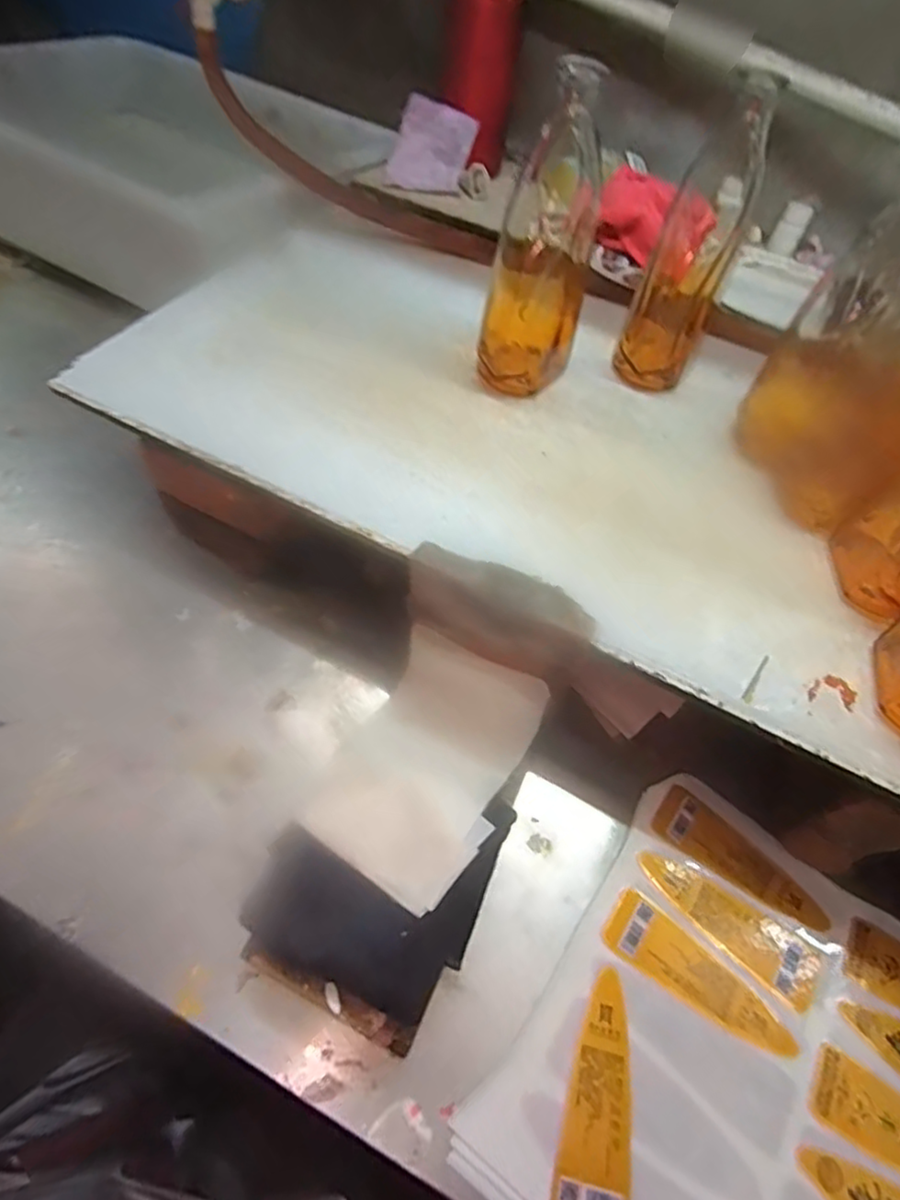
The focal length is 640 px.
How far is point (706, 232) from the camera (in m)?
0.48
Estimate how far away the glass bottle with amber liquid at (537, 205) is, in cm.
49.0
